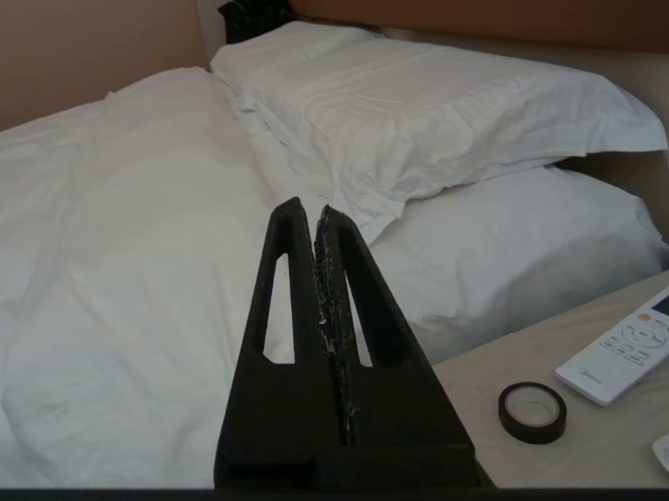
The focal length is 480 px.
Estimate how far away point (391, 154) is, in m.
0.606
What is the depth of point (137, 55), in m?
2.524
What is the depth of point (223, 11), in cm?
208.1
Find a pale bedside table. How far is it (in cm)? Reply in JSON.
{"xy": [592, 439], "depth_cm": 40.2}
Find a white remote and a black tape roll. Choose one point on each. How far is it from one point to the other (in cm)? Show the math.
White remote: at (645, 341), depth ~ 44.7 cm
Black tape roll: at (532, 411), depth ~ 42.6 cm
Offset across the image ~ 13.3 cm
Depth offset = 44.7 - 42.6 = 2.1 cm
Straight-line distance = sqrt(offset across the image**2 + depth offset**2) = sqrt(13.3**2 + 2.1**2) = 13.5 cm
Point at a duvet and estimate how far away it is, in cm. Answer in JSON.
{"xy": [65, 233], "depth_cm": 70.8}
